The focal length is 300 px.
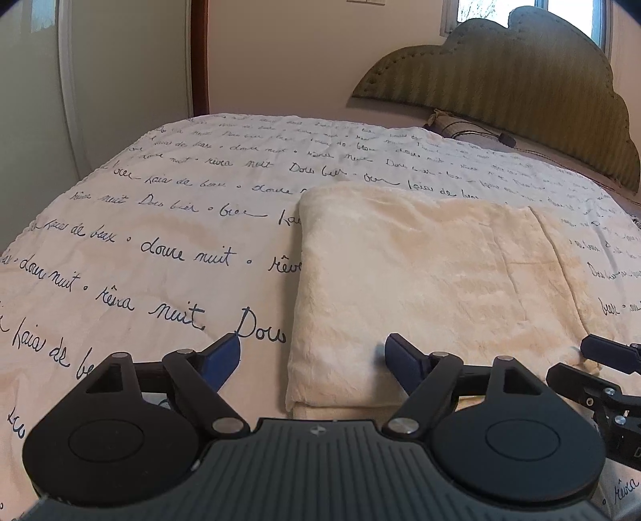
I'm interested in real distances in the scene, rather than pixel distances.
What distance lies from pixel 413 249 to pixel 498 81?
4.782ft

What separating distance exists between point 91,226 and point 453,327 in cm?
35.4

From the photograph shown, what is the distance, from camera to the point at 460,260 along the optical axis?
22.6 cm

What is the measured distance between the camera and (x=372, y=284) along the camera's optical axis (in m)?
0.189

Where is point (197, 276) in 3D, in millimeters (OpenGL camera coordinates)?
(-95, -6, -225)

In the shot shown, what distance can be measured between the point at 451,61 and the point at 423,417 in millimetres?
1525

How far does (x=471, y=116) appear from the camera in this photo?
1.188 meters

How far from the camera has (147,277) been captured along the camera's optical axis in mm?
217

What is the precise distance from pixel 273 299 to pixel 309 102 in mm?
1381

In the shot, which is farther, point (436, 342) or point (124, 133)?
point (124, 133)

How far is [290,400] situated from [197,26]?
1.651 meters

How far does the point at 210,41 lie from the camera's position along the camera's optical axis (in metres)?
1.110

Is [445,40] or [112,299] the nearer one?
[112,299]

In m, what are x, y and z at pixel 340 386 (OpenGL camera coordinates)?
(0.011, -0.055, -0.132)

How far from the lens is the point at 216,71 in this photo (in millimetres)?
1224

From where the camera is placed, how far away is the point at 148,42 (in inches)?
30.45

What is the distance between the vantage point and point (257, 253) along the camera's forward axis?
25.3 cm

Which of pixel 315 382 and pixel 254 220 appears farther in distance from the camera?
pixel 254 220

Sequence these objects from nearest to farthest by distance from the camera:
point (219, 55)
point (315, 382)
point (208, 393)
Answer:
point (208, 393)
point (315, 382)
point (219, 55)

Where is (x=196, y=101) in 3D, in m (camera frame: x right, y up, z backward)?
(-0.634, 0.883, -1.297)

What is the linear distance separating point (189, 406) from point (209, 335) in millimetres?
129

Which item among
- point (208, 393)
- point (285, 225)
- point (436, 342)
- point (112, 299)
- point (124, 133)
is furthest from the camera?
point (124, 133)

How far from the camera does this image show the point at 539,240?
0.769ft
